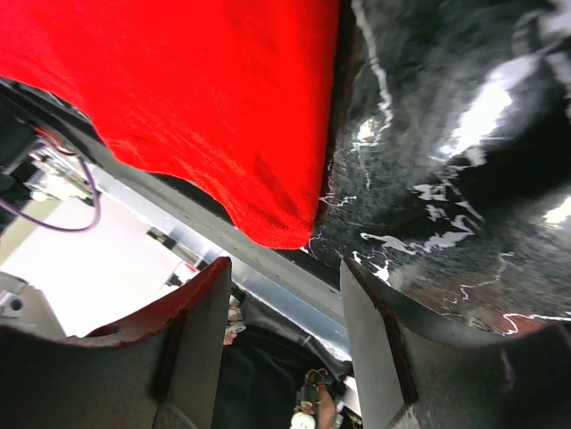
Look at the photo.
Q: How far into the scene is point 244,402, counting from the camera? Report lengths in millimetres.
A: 858 millimetres
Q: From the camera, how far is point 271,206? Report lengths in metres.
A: 0.136 metres
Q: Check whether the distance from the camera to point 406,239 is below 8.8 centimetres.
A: no
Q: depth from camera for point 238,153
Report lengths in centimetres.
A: 11.8 centimetres
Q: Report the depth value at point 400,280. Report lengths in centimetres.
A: 15.4 centimetres
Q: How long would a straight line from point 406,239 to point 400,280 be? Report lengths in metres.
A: 0.043 metres
